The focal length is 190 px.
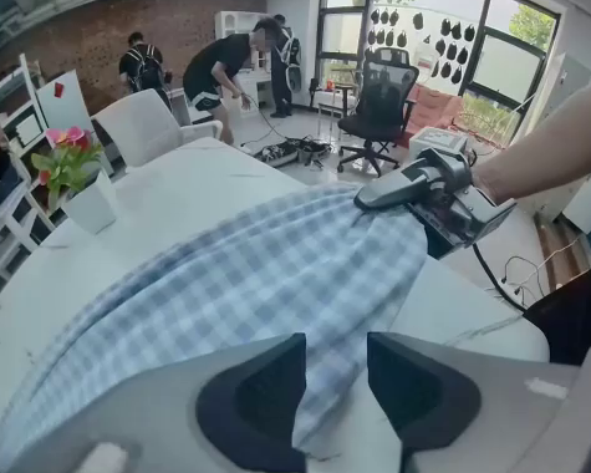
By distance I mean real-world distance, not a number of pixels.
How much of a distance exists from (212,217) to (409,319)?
22.7 cm

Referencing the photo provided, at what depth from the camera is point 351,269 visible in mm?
148

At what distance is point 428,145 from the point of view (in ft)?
0.595

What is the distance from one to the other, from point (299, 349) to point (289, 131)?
291.8cm

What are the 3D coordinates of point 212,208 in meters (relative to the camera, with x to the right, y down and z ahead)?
(-0.104, -0.034, 0.230)

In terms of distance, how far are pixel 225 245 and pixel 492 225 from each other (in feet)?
0.948

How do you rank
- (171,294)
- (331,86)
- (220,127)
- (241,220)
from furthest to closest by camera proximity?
(331,86)
(220,127)
(241,220)
(171,294)

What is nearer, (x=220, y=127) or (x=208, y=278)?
(x=208, y=278)

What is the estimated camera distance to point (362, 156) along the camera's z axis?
66.71 inches

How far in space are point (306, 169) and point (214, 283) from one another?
175.9 cm

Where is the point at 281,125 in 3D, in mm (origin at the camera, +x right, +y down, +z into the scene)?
(-263, -1738, 2742)

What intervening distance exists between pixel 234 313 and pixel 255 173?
210mm

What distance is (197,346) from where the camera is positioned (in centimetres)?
12.0

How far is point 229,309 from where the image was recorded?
0.456 feet

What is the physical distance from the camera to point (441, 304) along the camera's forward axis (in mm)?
127

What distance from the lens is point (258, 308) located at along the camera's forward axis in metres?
0.138

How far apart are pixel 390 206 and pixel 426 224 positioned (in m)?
0.065

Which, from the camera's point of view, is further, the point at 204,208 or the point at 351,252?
the point at 204,208

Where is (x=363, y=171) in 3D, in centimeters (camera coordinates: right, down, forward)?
(66.4, -66.2, 173.0)

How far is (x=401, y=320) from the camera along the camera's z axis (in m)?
0.124

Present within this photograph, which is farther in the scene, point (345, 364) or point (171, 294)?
point (171, 294)

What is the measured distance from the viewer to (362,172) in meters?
1.722

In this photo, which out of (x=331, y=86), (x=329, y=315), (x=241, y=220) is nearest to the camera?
(x=329, y=315)
